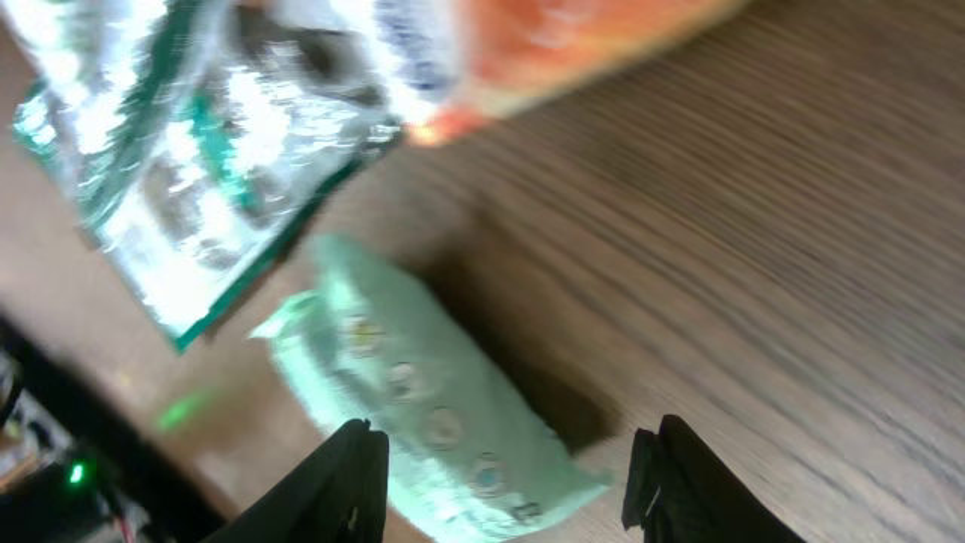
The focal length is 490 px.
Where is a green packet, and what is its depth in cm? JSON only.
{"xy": [199, 227], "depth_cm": 19.7}
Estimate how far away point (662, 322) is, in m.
0.14
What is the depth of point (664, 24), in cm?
9.1
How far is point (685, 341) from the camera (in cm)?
13.4
